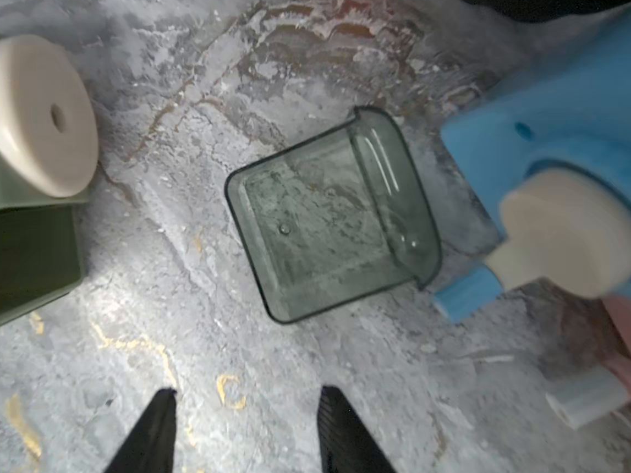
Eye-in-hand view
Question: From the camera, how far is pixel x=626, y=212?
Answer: 8.1cm

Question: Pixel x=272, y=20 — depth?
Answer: 13.4cm

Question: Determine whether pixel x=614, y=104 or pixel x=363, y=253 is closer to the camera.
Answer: Pixel x=614, y=104

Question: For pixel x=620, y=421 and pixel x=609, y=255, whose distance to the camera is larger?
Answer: Pixel x=620, y=421

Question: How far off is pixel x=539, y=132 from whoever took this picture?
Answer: 9.5cm

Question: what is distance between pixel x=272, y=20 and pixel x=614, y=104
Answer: 10.5cm

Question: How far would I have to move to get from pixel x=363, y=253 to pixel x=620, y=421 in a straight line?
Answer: 10.8cm

